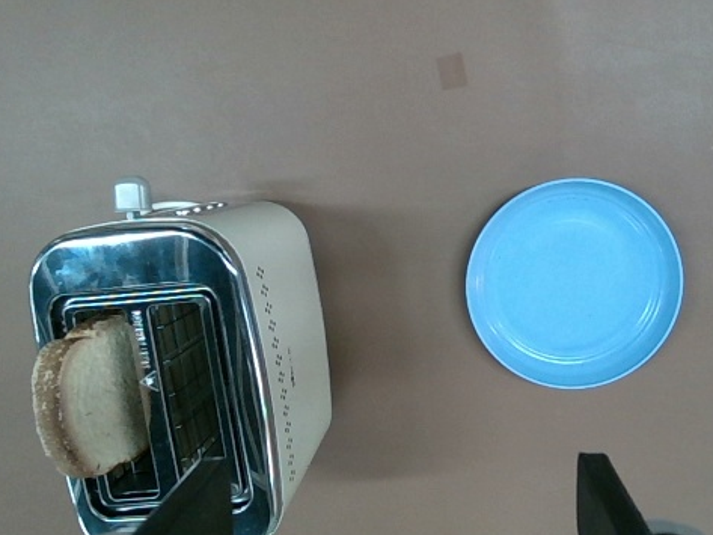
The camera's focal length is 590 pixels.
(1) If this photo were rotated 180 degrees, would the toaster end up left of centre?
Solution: No
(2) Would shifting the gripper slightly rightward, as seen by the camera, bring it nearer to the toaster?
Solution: No
